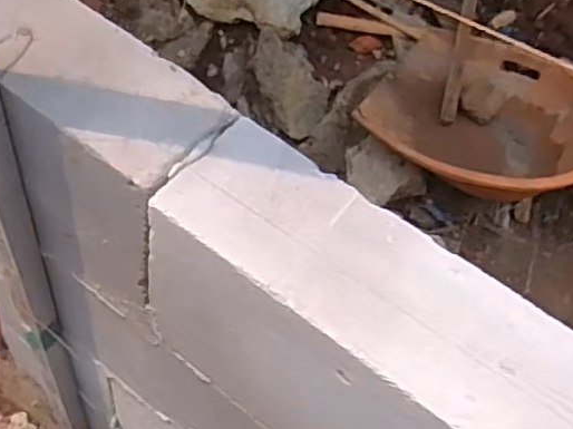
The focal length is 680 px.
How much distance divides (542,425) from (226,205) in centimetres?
21.8

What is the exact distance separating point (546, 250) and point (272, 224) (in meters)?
1.100

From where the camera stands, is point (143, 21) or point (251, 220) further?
point (143, 21)

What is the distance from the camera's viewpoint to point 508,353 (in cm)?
40.7

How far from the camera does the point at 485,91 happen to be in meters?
1.476

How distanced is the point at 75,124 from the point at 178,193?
87mm

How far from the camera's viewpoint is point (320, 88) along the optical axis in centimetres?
145.8

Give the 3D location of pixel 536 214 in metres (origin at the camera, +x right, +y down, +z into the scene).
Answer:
(0.493, 0.004, 1.457)

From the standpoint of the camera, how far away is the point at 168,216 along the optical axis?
423 mm

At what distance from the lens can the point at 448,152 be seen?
4.824 feet

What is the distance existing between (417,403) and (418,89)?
3.649 ft

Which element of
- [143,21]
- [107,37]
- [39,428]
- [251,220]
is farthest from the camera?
[143,21]

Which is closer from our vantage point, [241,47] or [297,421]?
[297,421]

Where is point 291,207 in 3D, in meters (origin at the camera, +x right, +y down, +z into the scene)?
(0.002, -0.004, 0.442)

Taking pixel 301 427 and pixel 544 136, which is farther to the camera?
pixel 544 136

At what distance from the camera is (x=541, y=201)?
4.823ft

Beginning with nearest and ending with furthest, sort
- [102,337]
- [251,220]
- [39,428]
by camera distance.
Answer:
[251,220], [102,337], [39,428]

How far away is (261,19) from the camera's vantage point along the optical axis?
1.392m

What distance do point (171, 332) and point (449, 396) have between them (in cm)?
24.8

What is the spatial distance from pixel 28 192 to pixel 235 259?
0.239m

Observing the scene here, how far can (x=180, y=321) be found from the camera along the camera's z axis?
0.531m

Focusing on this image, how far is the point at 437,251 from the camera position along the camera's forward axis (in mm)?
440

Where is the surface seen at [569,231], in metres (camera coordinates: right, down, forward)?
(0.540, 0.036, 1.418)
